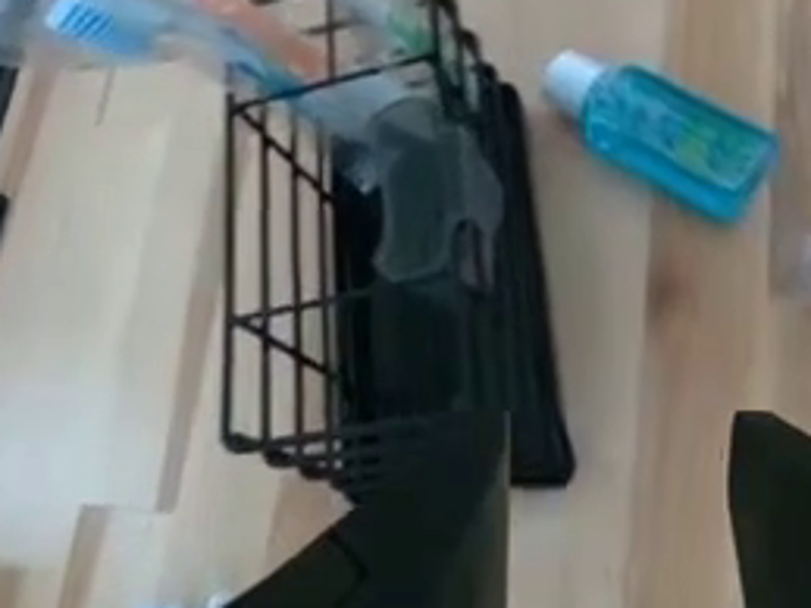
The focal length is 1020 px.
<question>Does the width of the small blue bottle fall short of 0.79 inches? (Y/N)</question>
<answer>N</answer>
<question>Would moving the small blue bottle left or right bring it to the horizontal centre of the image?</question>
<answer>left</answer>
